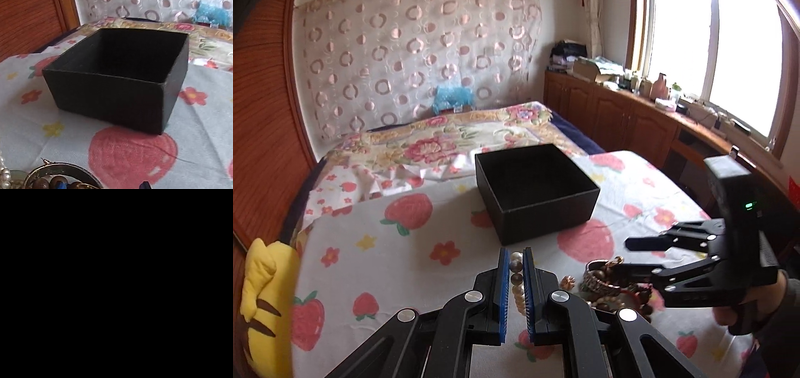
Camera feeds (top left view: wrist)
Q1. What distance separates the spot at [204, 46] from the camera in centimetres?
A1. 98.2 cm.

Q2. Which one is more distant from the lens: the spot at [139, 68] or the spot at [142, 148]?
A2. The spot at [139, 68].

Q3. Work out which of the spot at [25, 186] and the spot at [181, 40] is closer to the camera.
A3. The spot at [25, 186].

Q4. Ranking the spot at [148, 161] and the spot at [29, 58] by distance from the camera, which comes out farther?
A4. The spot at [29, 58].

